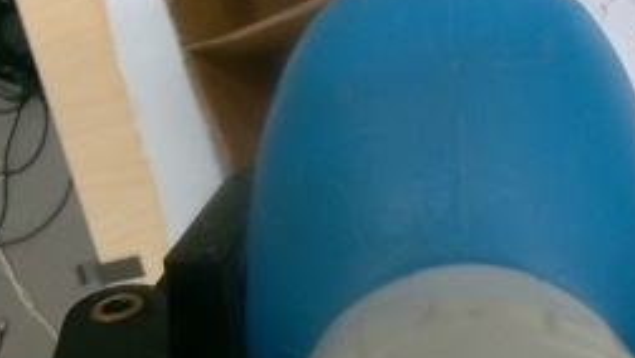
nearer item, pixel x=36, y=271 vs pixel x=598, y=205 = pixel x=598, y=205
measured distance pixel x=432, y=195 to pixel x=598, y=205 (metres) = 0.022
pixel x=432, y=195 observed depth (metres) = 0.068
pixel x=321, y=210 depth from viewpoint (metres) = 0.072
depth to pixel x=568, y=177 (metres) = 0.068
